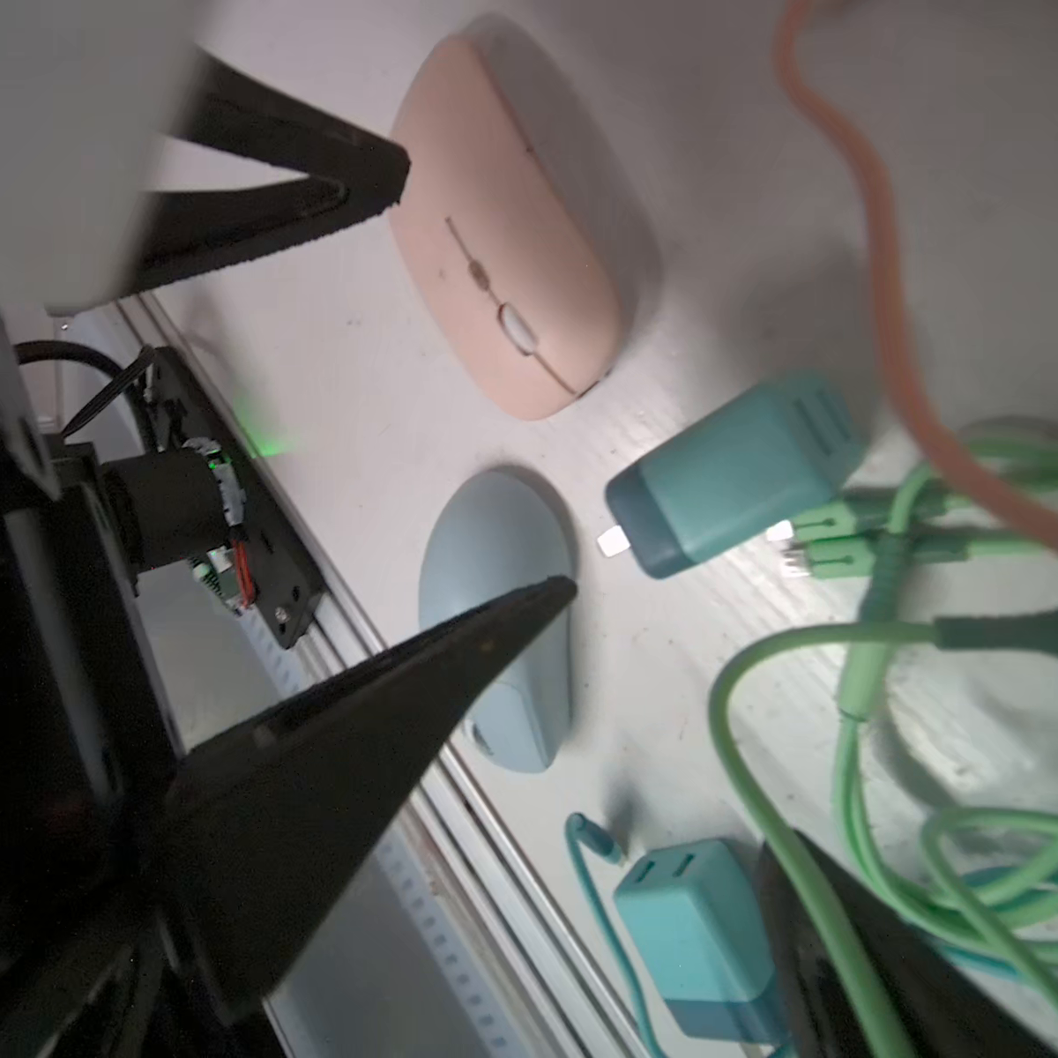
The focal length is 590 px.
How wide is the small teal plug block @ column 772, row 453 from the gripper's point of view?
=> 0.023 metres
